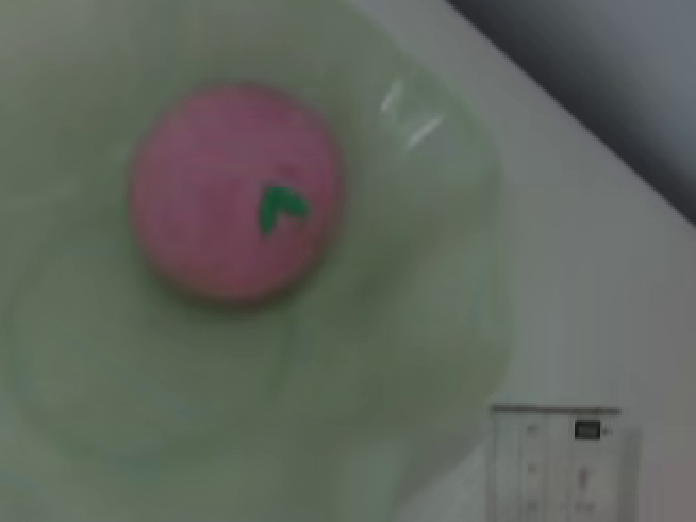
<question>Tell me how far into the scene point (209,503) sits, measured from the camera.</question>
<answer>15.0 inches</answer>
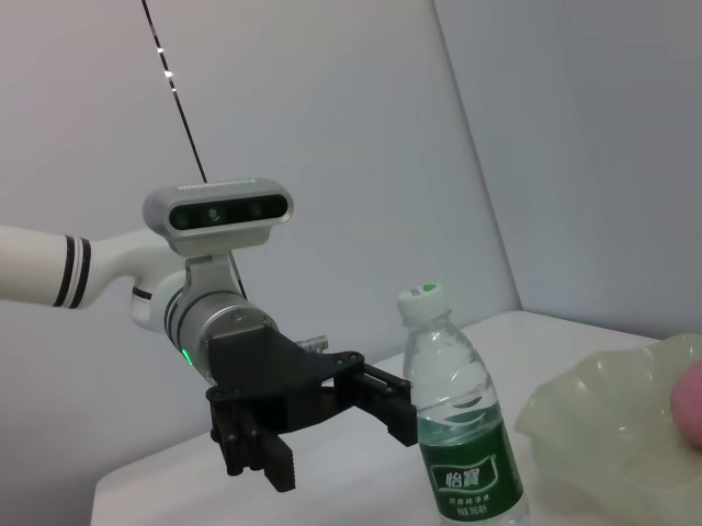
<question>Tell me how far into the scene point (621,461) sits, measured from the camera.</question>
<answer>19.4 inches</answer>
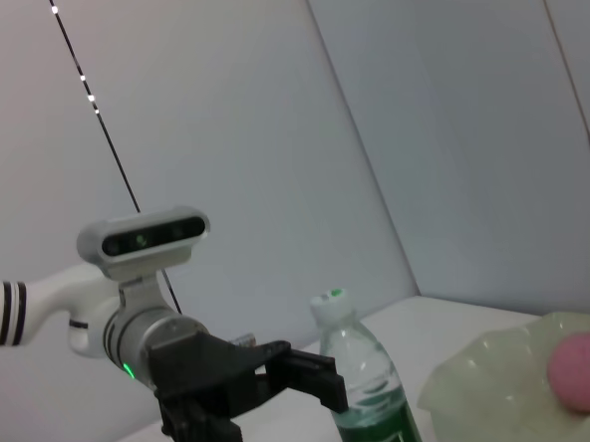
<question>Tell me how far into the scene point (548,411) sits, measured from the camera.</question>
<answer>20.7 inches</answer>
